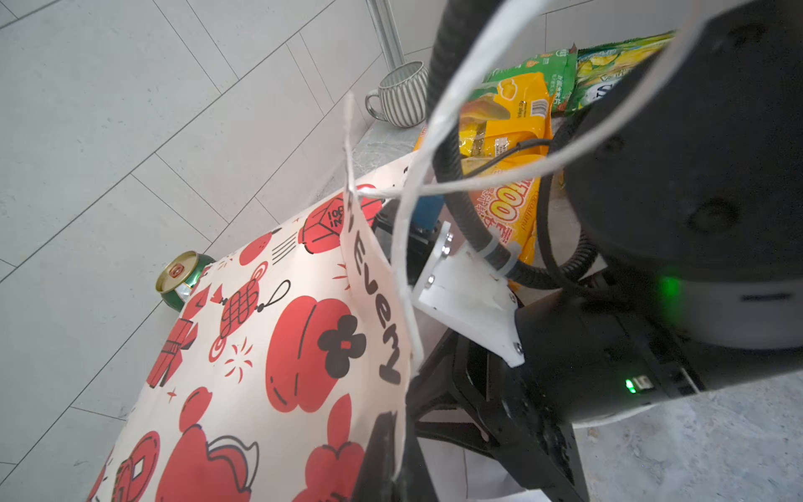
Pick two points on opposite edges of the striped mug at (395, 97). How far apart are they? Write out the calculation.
Real size ≈ 10.9 cm
Edges: (394, 124), (397, 68)
Size in the image = √((397 - 394)² + (124 - 68)²) = 56 px
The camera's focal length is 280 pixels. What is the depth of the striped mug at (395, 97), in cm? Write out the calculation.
Depth = focal length × real size / size in the image = 280 × 10.9 / 56 = 54.5 cm
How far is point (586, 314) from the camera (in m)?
0.118
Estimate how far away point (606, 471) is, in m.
0.180
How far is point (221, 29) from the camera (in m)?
0.398
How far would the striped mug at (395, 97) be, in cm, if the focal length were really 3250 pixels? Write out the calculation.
Depth = focal length × real size / size in the image = 3250 × 10.9 / 56 = 632.6 cm
